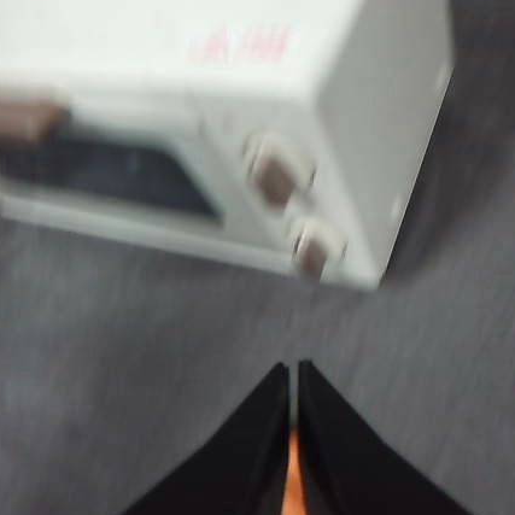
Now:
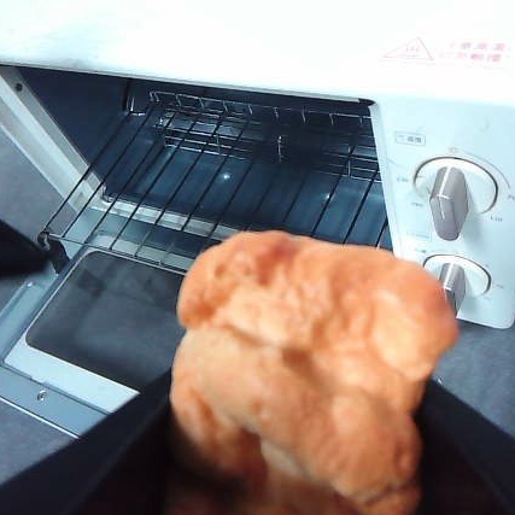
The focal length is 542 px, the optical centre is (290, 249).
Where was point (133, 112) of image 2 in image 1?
hidden
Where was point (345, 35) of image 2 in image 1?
[167, 30]
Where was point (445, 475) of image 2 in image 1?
on the gripper
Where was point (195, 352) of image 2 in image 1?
moved
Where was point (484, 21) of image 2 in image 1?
[279, 9]
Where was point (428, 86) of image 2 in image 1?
[224, 74]
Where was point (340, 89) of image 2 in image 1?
[157, 82]
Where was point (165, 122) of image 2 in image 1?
hidden
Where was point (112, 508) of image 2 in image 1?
on the gripper
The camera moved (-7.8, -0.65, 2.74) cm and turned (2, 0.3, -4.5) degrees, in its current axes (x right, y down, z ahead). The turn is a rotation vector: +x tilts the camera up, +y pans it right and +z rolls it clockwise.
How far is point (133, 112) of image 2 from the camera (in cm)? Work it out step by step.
In image 1: hidden, so can't triangulate
Depth by eye ≈ 46.4 cm
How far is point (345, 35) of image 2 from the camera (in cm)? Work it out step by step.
In image 1: (167, 30)
Lens distortion: small
With the camera's turn undone = (167, 30) rotated by (-2, -0.3, 4.5) degrees = (182, 43)
Disparity in x = 182 - 345 = -163 px
Pixels from centre = 182 - 290 = -108 px
Depth = (focal length · move right - pixels from centre · move ahead) / disparity = (542 · (-7.8) - (-108) · 2.74) / (-163) = (-4227.6 - (-295.92)) / (-163) = -3931.68 / (-163) = 24.1 cm
